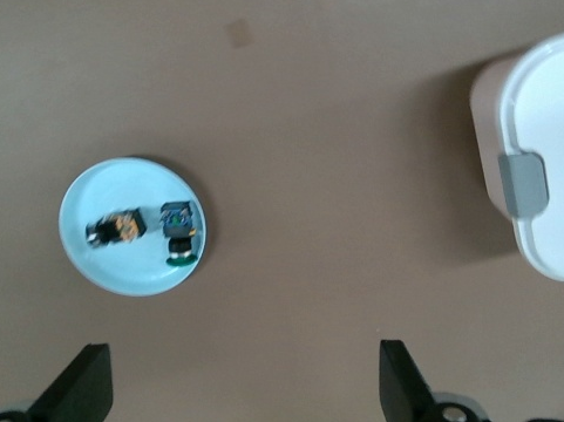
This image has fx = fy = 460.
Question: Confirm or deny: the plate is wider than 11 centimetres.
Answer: yes

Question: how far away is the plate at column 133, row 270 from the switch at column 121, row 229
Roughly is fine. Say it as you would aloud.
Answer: seven centimetres

